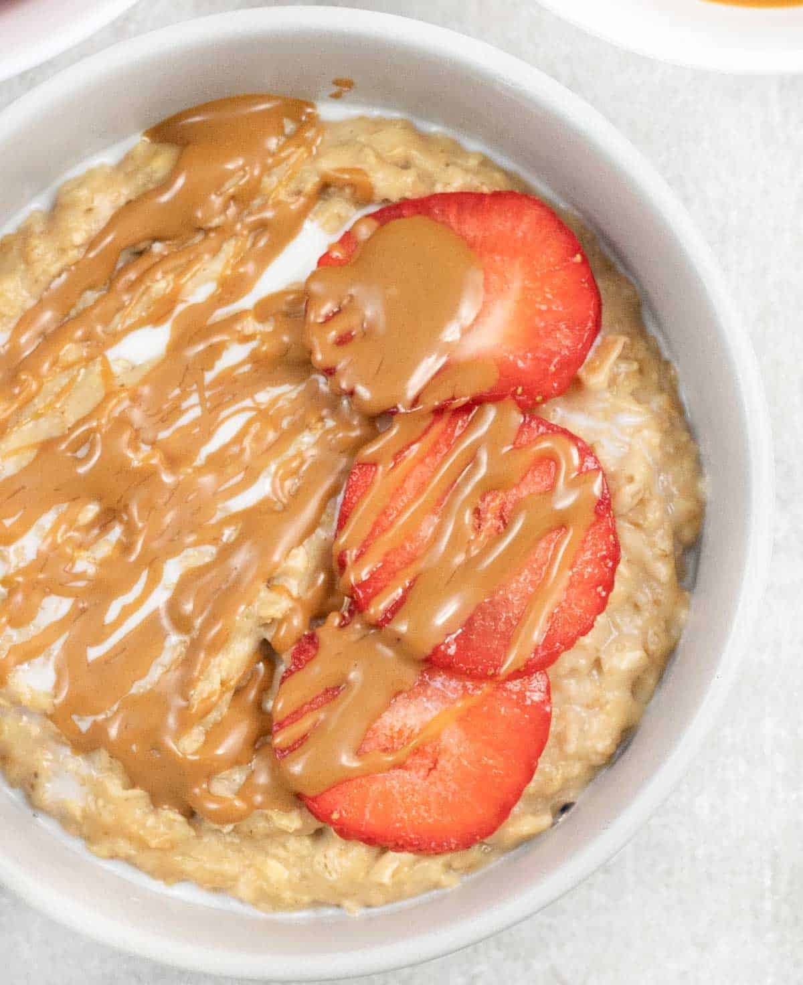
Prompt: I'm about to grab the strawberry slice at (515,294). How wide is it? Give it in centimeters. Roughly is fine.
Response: 3cm

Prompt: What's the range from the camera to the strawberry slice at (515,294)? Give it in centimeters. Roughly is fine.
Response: 25cm

